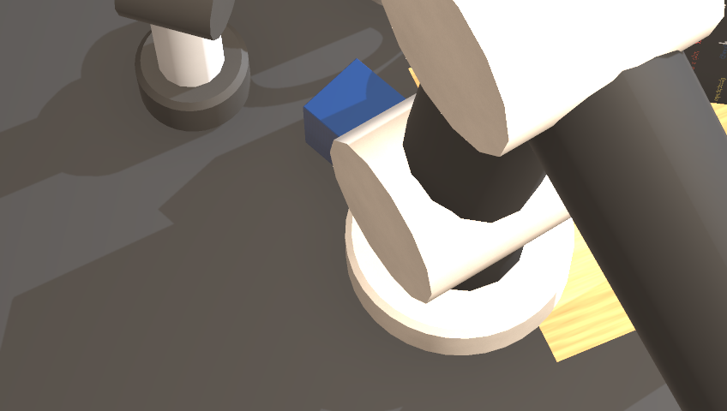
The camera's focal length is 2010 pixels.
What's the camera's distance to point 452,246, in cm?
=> 109.9 cm
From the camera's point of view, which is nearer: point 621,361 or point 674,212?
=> point 674,212
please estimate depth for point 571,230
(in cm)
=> 121.9 cm
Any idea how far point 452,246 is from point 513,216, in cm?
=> 4.0 cm
